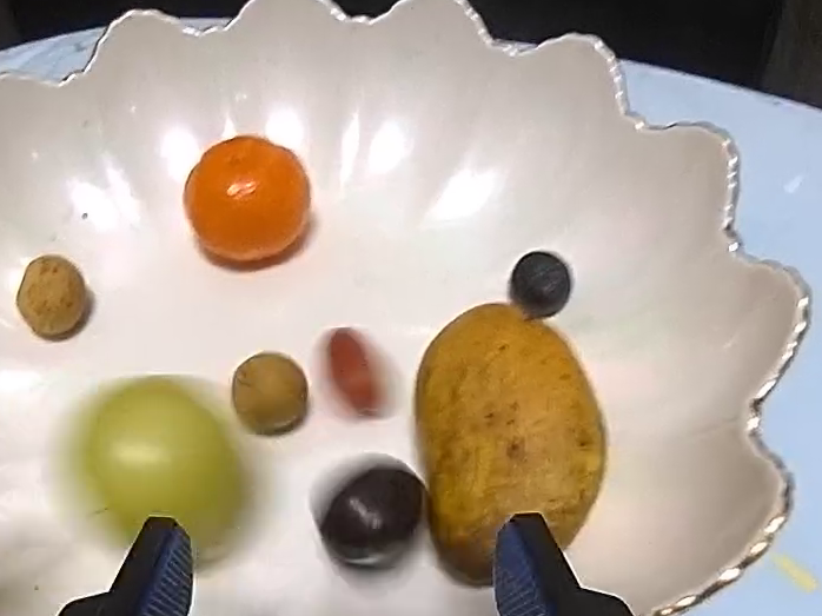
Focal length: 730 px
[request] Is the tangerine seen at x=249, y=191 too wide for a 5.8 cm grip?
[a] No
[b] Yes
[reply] a
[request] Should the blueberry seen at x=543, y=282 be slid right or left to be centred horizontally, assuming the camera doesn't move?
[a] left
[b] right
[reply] a
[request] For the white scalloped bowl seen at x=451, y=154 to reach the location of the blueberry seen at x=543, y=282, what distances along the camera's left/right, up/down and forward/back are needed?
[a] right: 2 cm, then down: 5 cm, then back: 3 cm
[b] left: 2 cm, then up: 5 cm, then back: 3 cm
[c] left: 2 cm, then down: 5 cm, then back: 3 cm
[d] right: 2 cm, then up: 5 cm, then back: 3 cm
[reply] a
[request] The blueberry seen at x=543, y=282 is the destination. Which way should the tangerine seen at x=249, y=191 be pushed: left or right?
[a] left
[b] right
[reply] b
